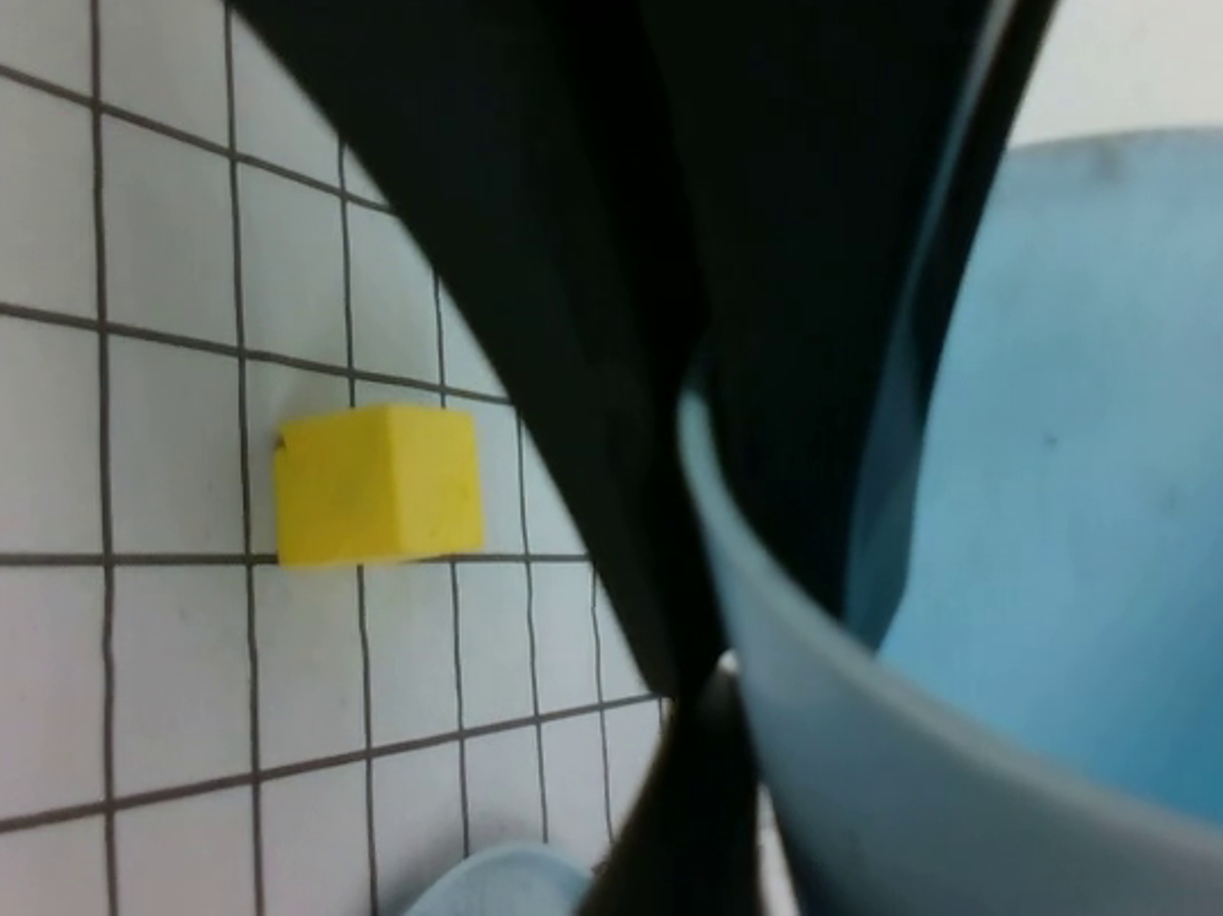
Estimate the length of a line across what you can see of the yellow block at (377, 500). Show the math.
Actual size ≈ 3.3 cm
Opposite edges: (371, 408), (382, 560)
Apparent size = √((382 - 371)² + (560 - 408)²) = 152 px
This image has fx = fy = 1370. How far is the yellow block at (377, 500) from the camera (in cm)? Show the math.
Distance from the camera = focal length × actual size / apparent size = 1370 × 3.3 / 152 = 29.7 cm
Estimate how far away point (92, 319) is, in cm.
26.7
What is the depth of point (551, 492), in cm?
40.6
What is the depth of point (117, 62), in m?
0.282
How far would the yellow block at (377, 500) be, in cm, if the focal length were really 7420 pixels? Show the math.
Distance from the camera = focal length × actual size / apparent size = 7420 × 3.3 / 152 = 161.1 cm
